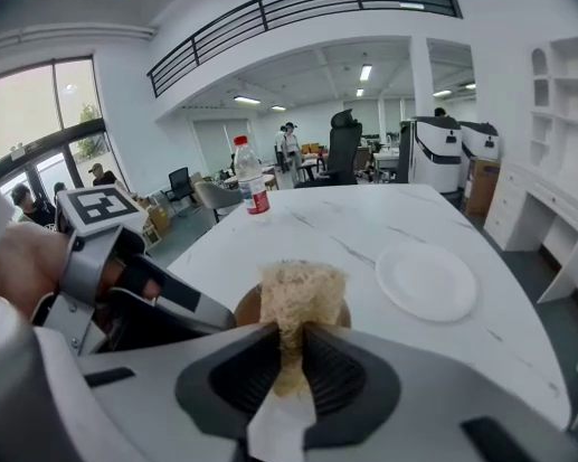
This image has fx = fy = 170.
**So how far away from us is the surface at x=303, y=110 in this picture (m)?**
5.08 meters

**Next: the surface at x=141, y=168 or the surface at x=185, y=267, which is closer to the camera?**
the surface at x=185, y=267

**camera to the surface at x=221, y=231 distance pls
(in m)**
0.47 meters

